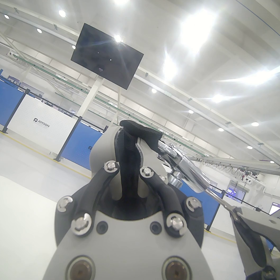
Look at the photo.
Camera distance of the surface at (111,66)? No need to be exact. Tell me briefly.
Around 3.3m.
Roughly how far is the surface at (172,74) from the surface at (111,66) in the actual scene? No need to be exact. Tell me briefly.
My estimate is 2.2m.
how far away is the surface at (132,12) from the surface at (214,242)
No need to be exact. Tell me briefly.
6.1m
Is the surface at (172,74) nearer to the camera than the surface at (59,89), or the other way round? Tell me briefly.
the surface at (172,74)
